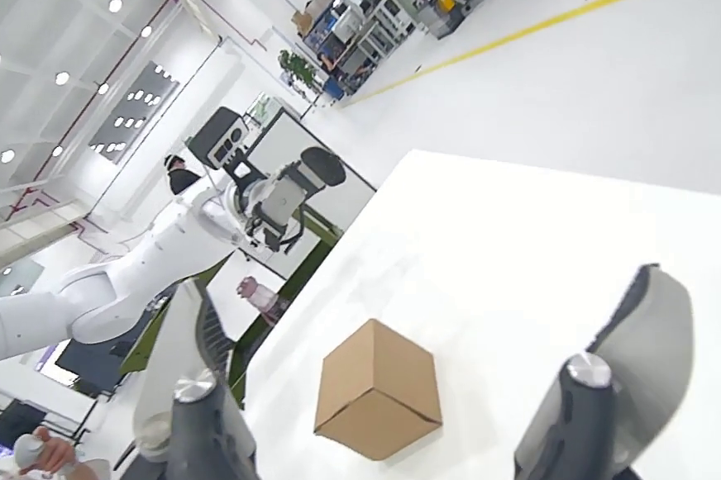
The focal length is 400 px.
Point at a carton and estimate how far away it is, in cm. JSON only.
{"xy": [378, 391], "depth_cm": 31.9}
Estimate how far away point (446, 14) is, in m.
3.86
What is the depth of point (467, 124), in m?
2.47
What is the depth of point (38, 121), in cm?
506.7
